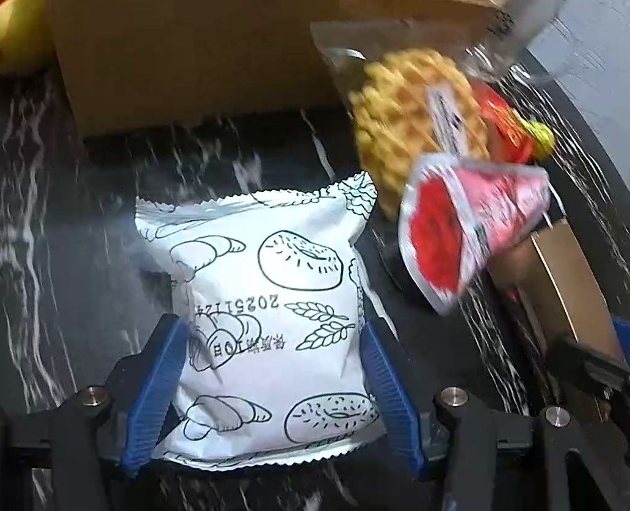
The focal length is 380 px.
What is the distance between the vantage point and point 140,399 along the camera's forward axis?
7.3cm

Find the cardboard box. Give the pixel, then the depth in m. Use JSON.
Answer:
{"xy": [210, 57], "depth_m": 0.139}

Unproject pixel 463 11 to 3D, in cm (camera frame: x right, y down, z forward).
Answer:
(8.3, -12.5, 15.5)

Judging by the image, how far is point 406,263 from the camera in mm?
157

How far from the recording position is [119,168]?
15.4 centimetres

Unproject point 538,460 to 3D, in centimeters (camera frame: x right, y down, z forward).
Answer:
(4.9, 4.4, 6.1)

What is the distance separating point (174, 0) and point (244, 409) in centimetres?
14.0

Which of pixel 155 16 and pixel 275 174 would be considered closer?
pixel 155 16

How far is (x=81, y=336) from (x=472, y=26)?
0.813 feet

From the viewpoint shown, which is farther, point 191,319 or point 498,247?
point 498,247

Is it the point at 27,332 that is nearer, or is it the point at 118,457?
the point at 118,457

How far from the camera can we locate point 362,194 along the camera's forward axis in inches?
5.28

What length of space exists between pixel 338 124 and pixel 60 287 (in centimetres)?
16.4

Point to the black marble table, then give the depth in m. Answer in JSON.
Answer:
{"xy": [39, 240], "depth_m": 0.129}

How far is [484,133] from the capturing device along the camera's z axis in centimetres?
18.5

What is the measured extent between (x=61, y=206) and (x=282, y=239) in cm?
10.7

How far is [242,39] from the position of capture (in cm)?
13.6

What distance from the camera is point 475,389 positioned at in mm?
157

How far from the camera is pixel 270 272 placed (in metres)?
0.105
